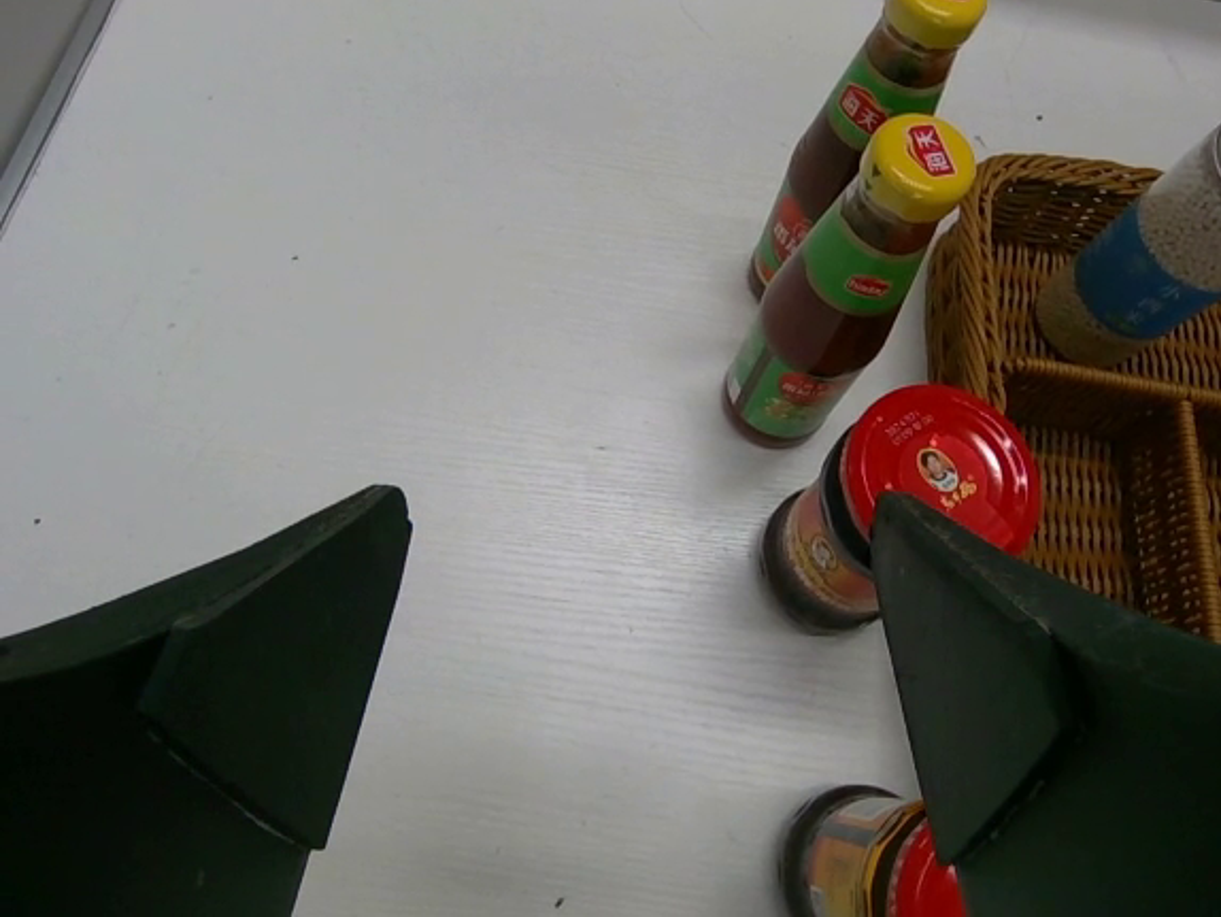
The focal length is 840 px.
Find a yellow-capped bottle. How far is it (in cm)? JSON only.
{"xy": [830, 309], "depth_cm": 30.2}
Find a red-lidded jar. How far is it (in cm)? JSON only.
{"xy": [932, 443], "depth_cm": 27.2}
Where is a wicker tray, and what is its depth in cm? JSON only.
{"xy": [1132, 449], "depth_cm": 41.3}
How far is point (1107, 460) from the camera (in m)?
0.42
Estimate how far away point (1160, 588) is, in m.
0.38
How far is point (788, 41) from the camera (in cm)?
51.8
